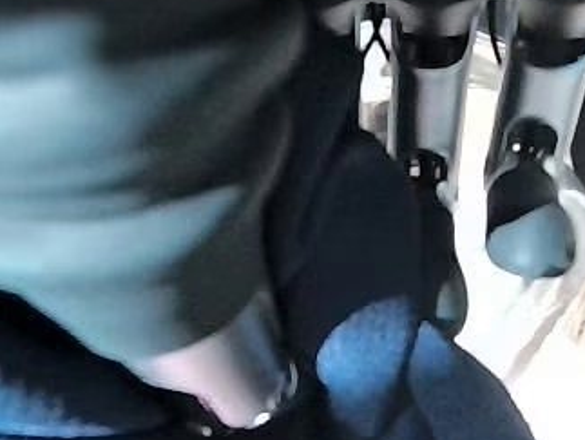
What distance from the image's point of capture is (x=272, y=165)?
7.4 cm

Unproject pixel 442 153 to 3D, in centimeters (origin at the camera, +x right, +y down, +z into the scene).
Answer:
(3.4, -1.5, 13.2)

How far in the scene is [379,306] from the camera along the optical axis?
0.086m

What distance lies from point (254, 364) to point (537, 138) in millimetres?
81

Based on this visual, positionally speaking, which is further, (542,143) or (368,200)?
(542,143)

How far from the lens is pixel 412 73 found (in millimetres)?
121

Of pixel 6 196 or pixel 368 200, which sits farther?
pixel 368 200

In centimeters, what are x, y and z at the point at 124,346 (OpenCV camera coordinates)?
(-2.2, 1.7, 7.6)

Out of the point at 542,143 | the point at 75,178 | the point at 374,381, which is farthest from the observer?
the point at 542,143

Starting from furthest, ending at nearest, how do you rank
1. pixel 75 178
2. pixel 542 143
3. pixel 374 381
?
pixel 542 143 → pixel 374 381 → pixel 75 178

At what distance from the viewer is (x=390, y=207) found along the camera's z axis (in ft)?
0.297

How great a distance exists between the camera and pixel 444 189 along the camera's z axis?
134 mm

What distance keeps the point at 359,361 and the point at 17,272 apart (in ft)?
0.154

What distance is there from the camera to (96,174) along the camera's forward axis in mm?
62

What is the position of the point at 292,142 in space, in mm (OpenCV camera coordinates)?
(0, -11, 84)

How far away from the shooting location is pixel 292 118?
0.083 metres

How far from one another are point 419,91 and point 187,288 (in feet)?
0.240

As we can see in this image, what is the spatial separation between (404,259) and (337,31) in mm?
35

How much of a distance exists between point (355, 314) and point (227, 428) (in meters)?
0.028

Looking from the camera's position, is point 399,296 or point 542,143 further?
point 542,143

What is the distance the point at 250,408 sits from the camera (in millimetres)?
84

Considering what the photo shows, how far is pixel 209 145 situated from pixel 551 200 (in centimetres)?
8.7

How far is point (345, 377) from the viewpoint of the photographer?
0.085m
